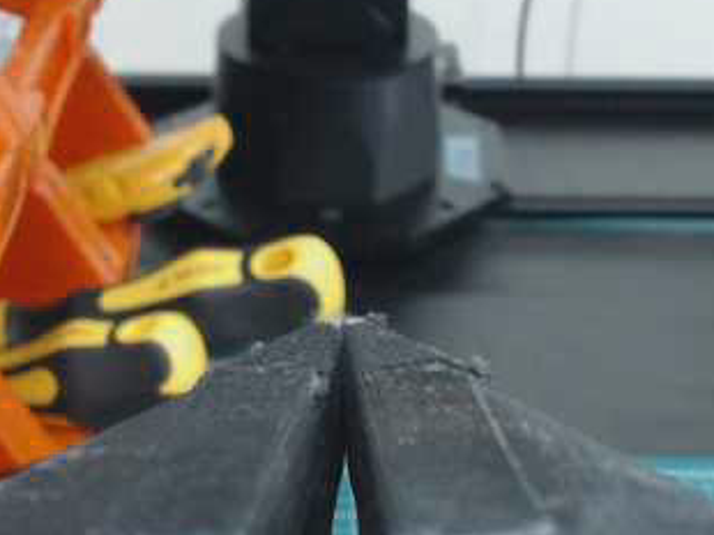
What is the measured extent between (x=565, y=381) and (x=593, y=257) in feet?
0.382

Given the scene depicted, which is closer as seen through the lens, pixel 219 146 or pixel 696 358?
pixel 219 146

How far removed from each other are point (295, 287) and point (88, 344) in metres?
0.054

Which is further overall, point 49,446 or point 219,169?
point 219,169

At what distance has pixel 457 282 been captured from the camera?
2.420ft

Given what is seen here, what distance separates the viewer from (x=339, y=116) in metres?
0.722

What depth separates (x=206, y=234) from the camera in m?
0.762

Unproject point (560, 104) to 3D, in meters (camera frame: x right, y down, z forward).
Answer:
(0.129, -0.103, 0.926)

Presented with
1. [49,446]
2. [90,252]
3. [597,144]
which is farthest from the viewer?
[597,144]

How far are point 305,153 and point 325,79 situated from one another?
0.134 ft

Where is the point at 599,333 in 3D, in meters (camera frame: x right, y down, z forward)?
(0.116, 0.031, 0.700)

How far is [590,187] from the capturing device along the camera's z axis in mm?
835

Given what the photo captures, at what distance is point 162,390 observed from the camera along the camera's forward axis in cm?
35.6

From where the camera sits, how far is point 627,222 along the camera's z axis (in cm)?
79.3

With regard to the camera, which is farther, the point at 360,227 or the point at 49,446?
the point at 360,227

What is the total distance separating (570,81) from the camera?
93.6 centimetres

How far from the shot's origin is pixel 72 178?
1.546 feet

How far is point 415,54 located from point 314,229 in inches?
4.10

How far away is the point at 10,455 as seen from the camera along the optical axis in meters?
0.334

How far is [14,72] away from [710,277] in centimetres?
49.0

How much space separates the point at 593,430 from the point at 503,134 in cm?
30.1

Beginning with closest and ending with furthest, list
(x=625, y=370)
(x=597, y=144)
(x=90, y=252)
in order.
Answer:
(x=90, y=252), (x=625, y=370), (x=597, y=144)

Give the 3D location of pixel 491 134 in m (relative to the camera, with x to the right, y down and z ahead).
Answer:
(0.077, -0.076, 0.837)
